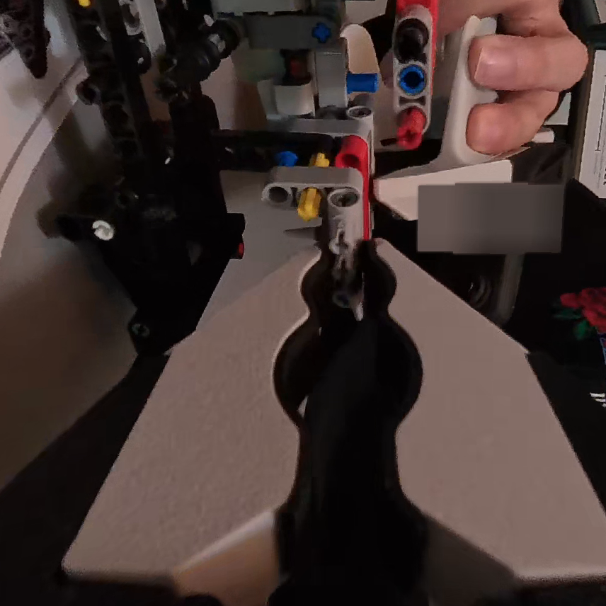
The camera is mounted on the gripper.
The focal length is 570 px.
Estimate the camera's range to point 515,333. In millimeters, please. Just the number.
393
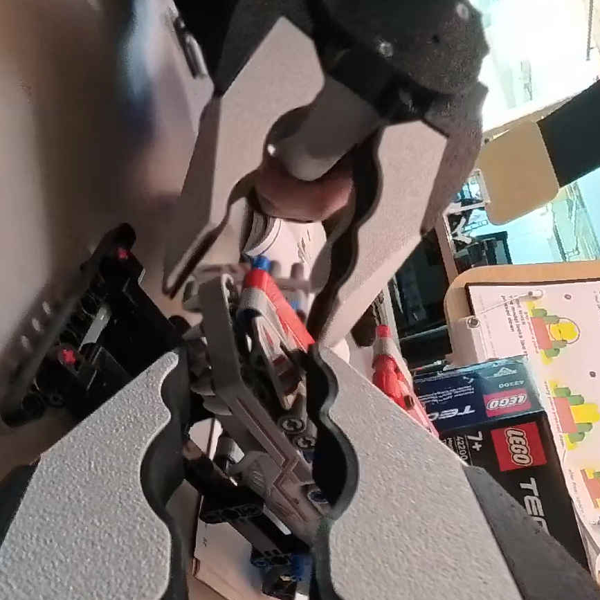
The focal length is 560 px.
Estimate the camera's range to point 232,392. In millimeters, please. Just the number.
129
